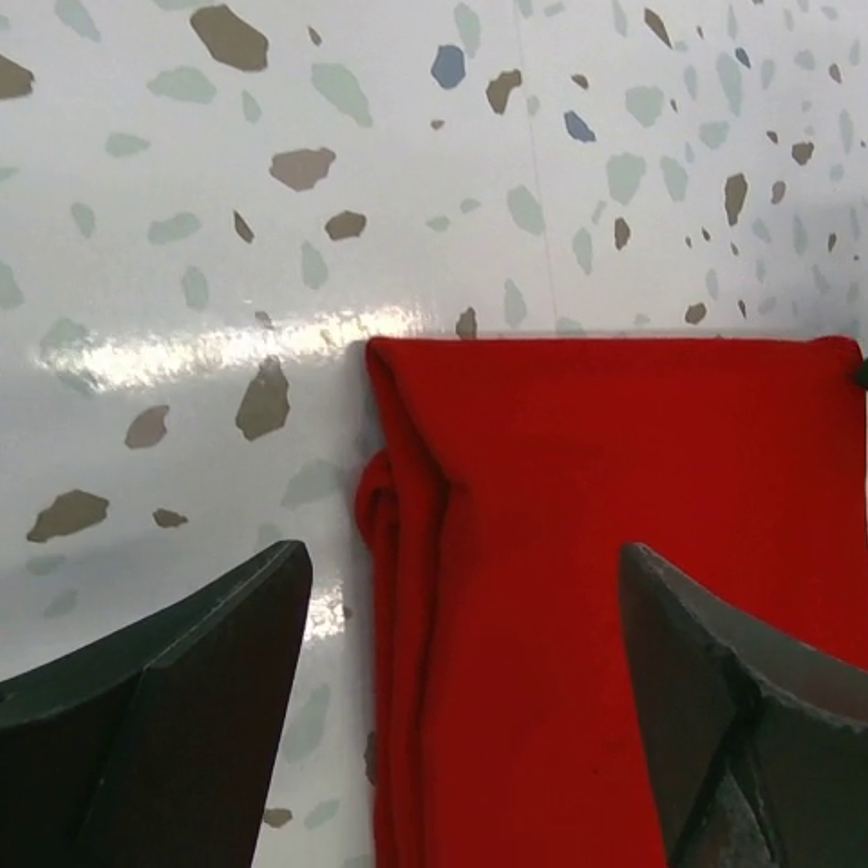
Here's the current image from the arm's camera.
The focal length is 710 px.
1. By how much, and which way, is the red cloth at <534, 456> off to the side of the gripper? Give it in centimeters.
Probably 2.0 cm to the right.
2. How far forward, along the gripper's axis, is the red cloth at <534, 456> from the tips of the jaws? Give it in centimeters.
7.4 cm along the approach axis.
